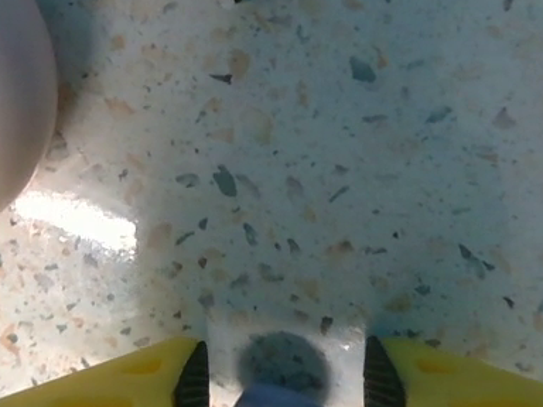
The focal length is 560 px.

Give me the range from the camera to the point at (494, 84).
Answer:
~8 cm
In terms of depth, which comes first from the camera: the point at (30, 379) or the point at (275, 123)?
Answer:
the point at (275, 123)
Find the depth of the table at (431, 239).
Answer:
~9 cm
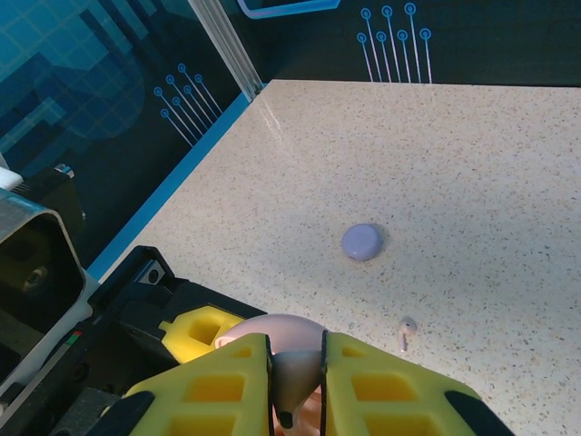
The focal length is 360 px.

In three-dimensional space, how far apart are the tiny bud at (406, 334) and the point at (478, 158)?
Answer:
~26 cm
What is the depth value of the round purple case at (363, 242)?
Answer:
~44 cm
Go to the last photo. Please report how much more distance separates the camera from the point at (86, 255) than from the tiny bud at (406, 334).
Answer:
~32 cm
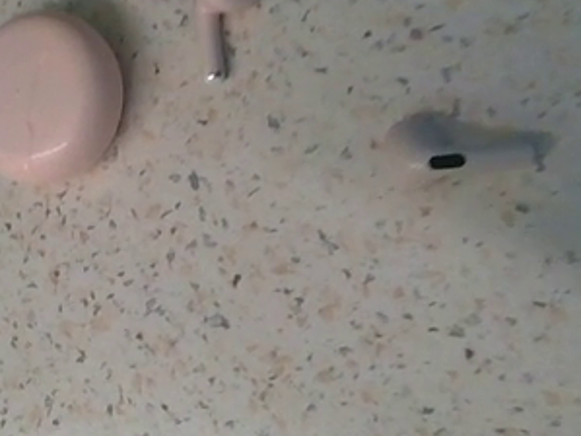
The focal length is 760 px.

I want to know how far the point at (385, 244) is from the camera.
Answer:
~19 cm
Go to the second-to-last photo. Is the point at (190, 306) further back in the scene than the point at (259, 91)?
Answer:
no
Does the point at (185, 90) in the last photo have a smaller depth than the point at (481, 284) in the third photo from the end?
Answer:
no
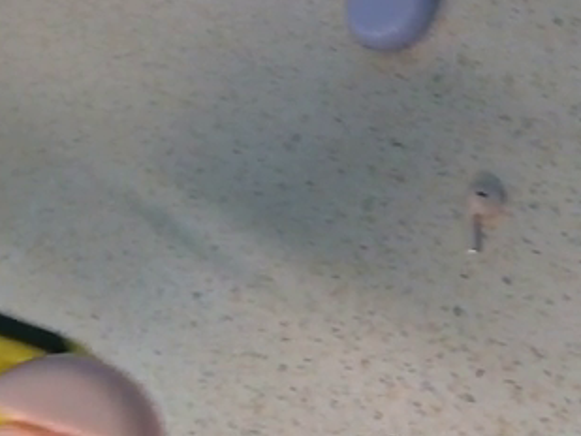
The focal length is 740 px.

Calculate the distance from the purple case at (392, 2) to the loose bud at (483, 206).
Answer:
~12 cm
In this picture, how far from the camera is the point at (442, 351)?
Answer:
~33 cm
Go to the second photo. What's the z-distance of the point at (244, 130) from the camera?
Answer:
~74 cm
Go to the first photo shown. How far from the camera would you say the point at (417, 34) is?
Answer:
~7 cm
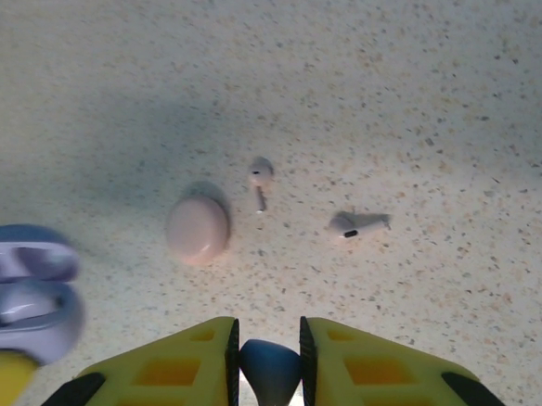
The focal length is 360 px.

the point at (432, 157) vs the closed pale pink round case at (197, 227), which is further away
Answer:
the closed pale pink round case at (197, 227)
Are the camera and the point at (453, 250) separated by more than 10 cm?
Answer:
yes
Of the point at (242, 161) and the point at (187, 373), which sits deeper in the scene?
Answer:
the point at (242, 161)
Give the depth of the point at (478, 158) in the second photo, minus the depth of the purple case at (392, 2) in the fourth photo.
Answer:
9 cm
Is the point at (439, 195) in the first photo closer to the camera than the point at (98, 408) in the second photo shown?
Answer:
yes
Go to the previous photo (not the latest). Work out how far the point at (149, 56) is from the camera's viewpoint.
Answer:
~50 cm
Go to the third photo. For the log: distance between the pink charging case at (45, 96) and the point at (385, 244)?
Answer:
~10 cm
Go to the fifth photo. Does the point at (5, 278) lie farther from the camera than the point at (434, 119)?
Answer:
no
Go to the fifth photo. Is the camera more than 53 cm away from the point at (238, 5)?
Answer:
no
